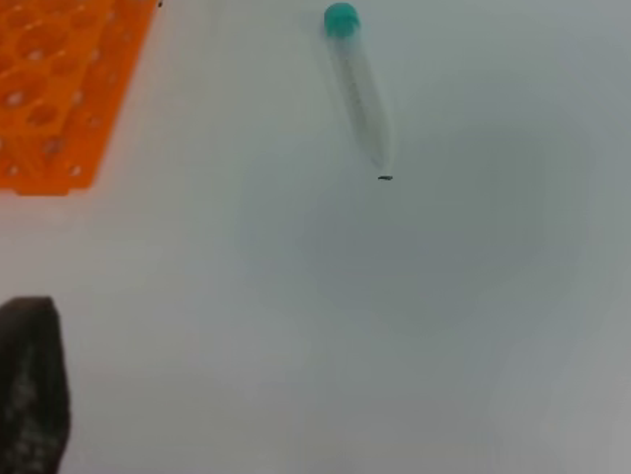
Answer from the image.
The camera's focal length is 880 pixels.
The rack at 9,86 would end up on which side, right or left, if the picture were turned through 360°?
Left.

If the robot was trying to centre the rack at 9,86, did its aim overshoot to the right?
Yes.

